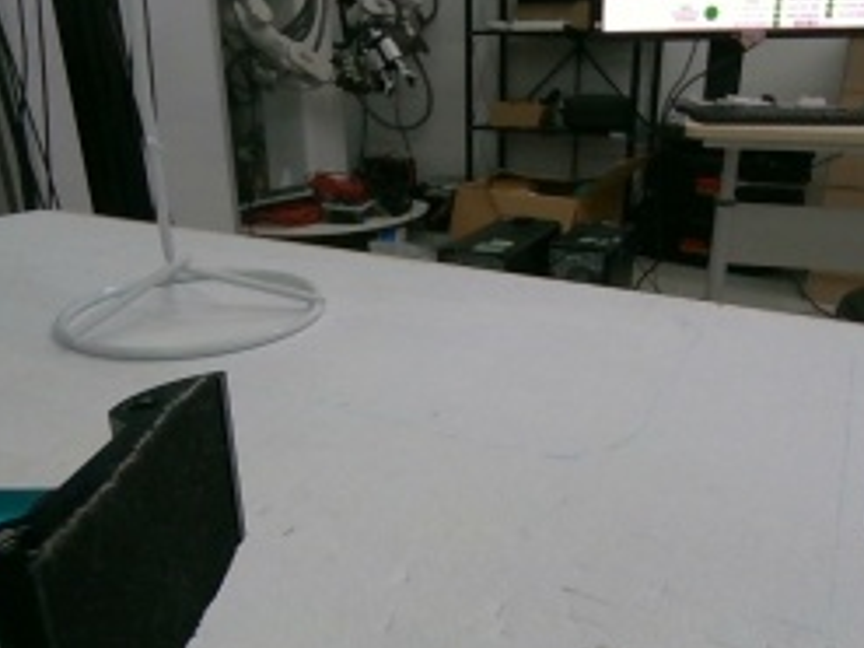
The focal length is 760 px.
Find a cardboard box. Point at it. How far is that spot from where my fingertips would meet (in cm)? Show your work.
Where the fingertips would meet: pixel (535, 425), depth ≈ 11.2 cm
Cardboard box: pixel (575, 201), depth ≈ 252.2 cm
Ahead = object depth - fingertip depth = 252.2 - 11.2 = 241.0 cm
Right of the fingertips ≈ 32.5 cm
Down from the fingertips ≈ -60.0 cm
Total distance = sqrt(ahead^2 + right^2 + down^2) = sqrt(241.0^2 + 32.5^2 + (-60.0)^2) = 250.5 cm
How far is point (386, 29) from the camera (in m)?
2.782
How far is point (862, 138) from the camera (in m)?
1.259
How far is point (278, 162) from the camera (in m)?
2.685
